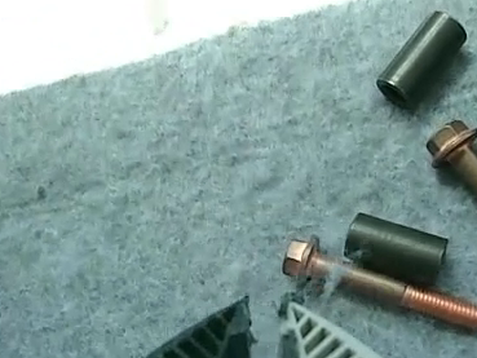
depth from camera for the sleeves
Tell me briefly.

The sleeves sits 21.8cm from the camera.

Quick check: width of the sleeves? Tell me briefly.

A grasp on the sleeves requires a jaw opening of about 1.9cm.

What's the distance to the bolts from the camera position? Tell me briefly.

In this image, the depth of the bolts is roughly 21.1cm.

